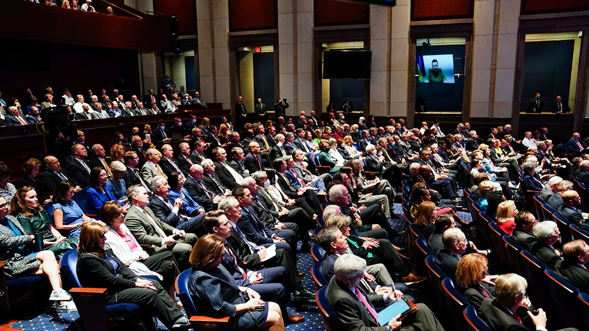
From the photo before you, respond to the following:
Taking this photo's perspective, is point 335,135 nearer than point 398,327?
No

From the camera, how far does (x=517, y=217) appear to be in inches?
160

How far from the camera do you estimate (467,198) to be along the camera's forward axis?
5687mm

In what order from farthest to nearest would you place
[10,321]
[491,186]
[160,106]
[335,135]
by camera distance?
1. [160,106]
2. [335,135]
3. [491,186]
4. [10,321]

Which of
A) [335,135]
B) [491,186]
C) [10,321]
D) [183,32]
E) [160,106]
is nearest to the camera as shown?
[10,321]

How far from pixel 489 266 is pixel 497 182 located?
2.35 m

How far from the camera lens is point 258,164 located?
24.0ft

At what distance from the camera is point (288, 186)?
6.23 metres

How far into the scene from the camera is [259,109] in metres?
14.9

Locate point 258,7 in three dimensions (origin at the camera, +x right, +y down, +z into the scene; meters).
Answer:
(-1.27, -5.52, 15.05)

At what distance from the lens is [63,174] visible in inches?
227

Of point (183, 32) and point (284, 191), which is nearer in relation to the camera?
point (284, 191)

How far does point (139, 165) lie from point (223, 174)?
224cm

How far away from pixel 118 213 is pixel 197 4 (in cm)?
1352

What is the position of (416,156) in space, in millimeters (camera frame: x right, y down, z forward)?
(2633, -200, 9341)

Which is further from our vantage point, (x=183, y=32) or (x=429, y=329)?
(x=183, y=32)

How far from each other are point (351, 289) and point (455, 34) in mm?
12392

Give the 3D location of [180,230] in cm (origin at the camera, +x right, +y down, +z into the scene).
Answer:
(-115, 65, 436)

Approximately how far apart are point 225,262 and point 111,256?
860 mm

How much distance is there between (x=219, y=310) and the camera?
2.67 meters

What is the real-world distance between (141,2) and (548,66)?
48.6 ft

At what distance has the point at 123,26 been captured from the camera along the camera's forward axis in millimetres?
13013

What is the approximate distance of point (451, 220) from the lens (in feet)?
12.7
